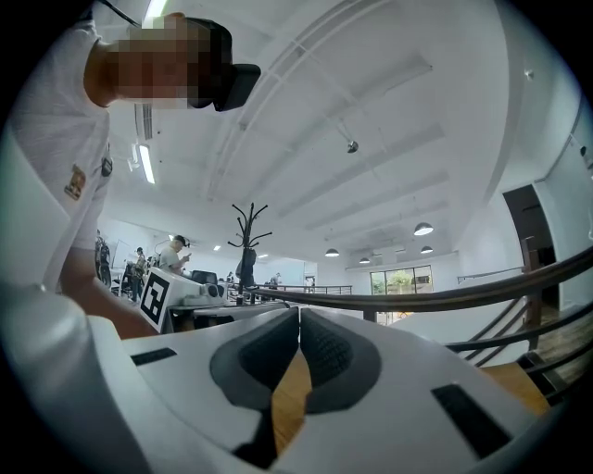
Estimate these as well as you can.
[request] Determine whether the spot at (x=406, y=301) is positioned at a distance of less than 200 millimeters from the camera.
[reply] Nope.
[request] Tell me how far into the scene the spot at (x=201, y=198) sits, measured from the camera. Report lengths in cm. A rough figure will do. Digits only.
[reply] 490
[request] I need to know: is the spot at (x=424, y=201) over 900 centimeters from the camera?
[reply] Nope.
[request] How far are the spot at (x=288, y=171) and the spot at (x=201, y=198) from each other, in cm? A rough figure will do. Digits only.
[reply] 372
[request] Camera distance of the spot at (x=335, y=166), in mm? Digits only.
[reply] 3826
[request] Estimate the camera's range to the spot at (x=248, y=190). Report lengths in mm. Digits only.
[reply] 4875
